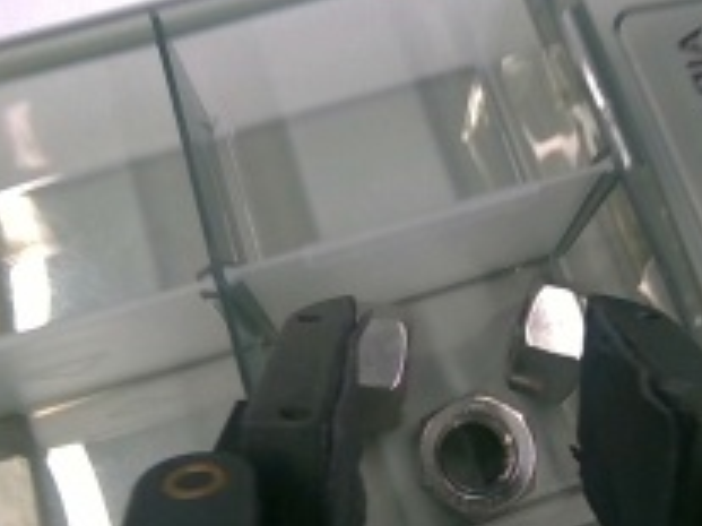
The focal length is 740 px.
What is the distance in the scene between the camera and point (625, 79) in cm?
14.4

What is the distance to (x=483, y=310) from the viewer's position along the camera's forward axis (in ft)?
0.49

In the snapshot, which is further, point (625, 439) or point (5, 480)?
point (5, 480)

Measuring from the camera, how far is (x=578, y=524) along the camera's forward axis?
0.14 metres

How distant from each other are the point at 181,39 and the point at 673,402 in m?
0.10

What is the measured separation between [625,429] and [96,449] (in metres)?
0.10

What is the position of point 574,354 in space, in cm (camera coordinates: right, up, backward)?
(3.9, -1.6, -12.5)

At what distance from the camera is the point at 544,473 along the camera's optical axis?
0.460 ft

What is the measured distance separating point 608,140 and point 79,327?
0.09m

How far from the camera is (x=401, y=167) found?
0.16 m

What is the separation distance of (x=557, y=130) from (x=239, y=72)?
0.07 m

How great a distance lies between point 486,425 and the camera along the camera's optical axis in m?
0.14

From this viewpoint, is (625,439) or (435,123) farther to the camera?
(435,123)

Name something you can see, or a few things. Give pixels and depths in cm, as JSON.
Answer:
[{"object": "steel nut", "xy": [479, 453], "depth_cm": 14.0}]

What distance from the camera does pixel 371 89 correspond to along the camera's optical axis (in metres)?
0.17

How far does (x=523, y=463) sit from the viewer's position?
5.35 inches

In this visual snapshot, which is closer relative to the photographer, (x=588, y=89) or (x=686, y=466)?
(x=686, y=466)

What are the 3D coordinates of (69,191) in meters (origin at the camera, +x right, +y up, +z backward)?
(-0.059, 0.015, -0.163)
